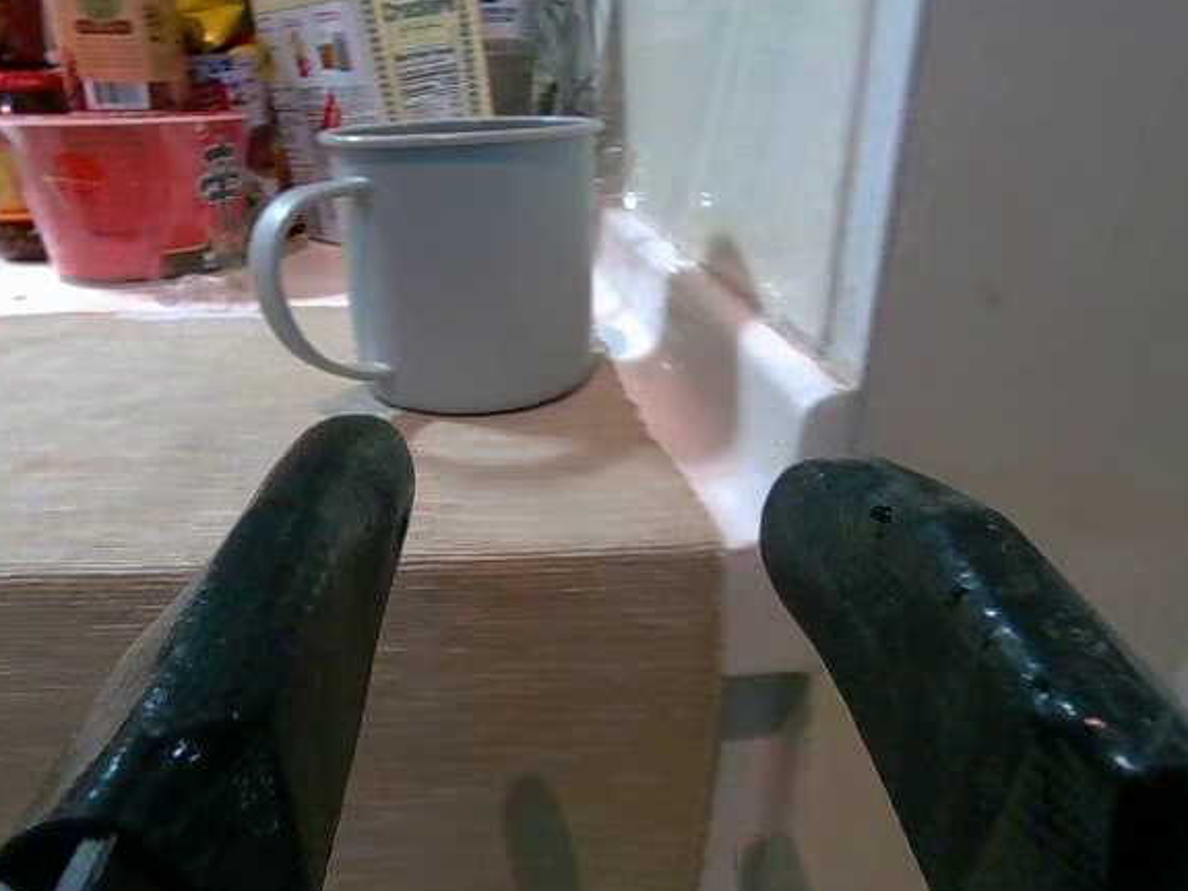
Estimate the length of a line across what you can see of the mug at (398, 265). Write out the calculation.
True size ≈ 9.8 cm
Opposite edges: (251, 265), (589, 265)
Apparent size = 589 − 251 = 338 px
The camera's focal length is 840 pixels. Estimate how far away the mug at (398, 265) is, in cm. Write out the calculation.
Depth = focal length × true size / apparent size = 840 × 9.8 / 338 = 24.4 cm
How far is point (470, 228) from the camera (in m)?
0.23
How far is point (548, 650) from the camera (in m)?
0.19
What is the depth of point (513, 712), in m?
0.20
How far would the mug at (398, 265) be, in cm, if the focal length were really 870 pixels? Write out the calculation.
Depth = focal length × true size / apparent size = 870 × 9.8 / 338 = 25.2 cm
